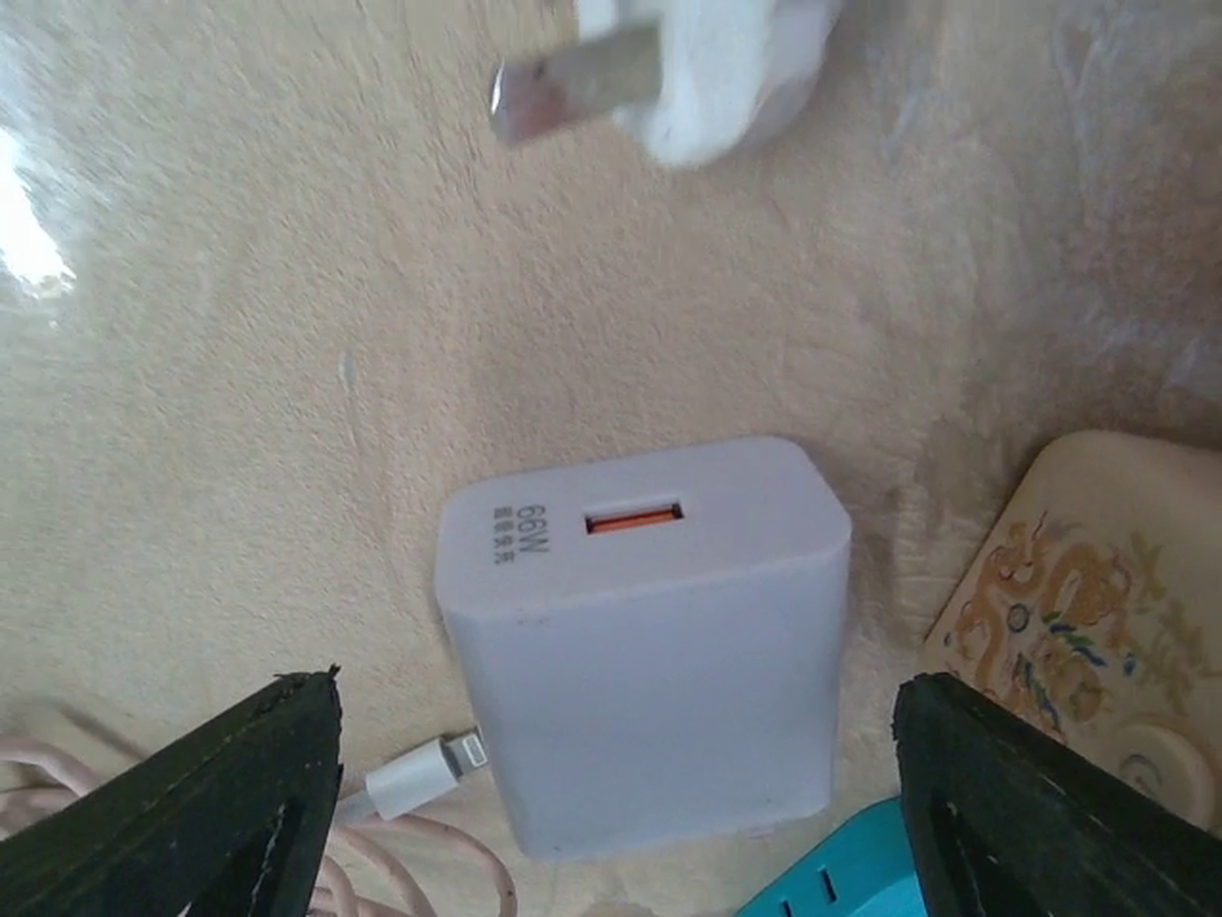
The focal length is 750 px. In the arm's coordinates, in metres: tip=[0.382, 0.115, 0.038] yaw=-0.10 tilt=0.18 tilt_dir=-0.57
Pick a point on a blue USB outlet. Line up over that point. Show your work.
Blue USB outlet: at (860, 874)
Going straight down, the gripper lands at: (616, 714)
Error right in the image ≈ 0.053 m
Error up in the image ≈ -0.074 m
Image right, in the arm's axes = (cos(yaw), sin(yaw)) = (cos(-0.10), sin(-0.10)) = (0.995, -0.100)
Image up, in the arm's axes = (-sin(yaw), cos(yaw)) = (0.100, 0.995)
Move = error right × image right + error up × image up = 0.053 × (0.995, -0.100) + (-0.074) × (0.100, 0.995) = (0.045, -0.079) m
Goal = tip + move = (0.382, 0.115) + (0.045, -0.079) = (0.427, 0.036) m
Length of the move = √(0.045² + (-0.079)²) = 0.091 m
Lined up already (within 0.02 m)? 0.091 ≥ 0.02, so no
